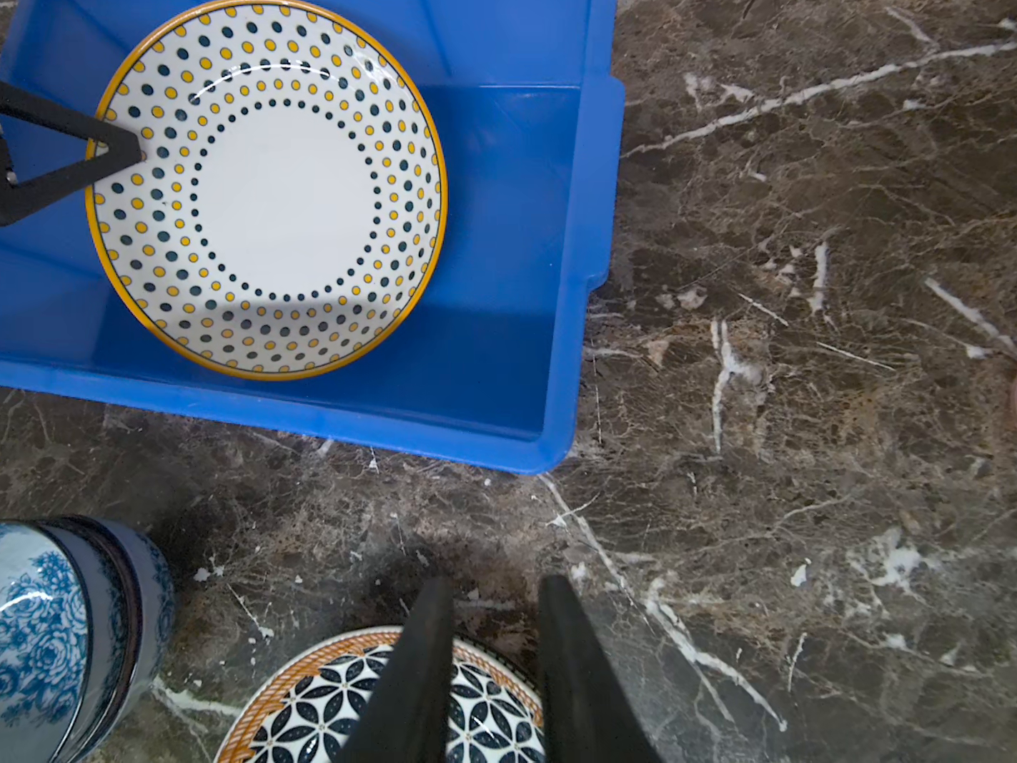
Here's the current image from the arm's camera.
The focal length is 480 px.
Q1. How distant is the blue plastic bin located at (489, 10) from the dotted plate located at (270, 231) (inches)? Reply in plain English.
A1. The dotted plate located at (270, 231) and the blue plastic bin located at (489, 10) are 7.3 in apart.

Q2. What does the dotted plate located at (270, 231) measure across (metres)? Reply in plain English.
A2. From the image, the width of the dotted plate located at (270, 231) is estimated at 0.192 m.

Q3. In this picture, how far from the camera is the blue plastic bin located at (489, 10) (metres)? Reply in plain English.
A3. In this image, the depth of the blue plastic bin located at (489, 10) is roughly 0.279 m.

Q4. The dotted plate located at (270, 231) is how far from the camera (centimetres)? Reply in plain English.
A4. The range from the camera to the dotted plate located at (270, 231) is 31.1 cm.

